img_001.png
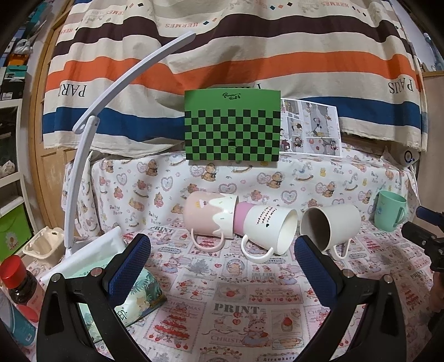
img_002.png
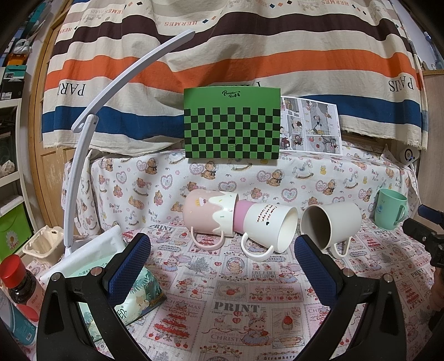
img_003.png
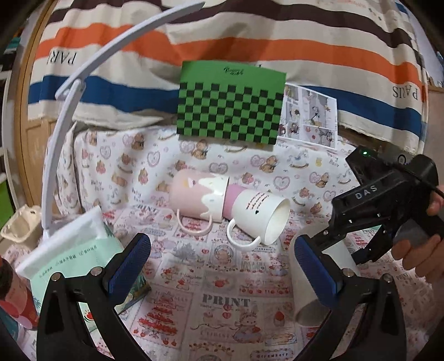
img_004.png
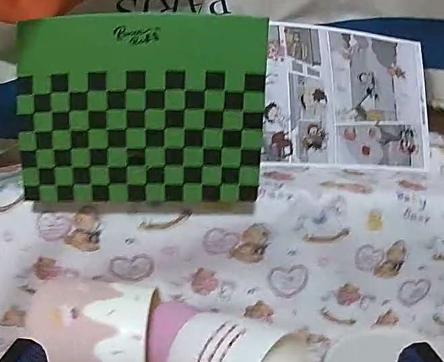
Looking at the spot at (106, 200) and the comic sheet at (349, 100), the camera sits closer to the spot at (106, 200).
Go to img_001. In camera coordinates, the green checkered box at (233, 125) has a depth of 29 cm.
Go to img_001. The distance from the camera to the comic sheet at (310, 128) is 39 cm.
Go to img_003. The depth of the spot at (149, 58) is 25 cm.
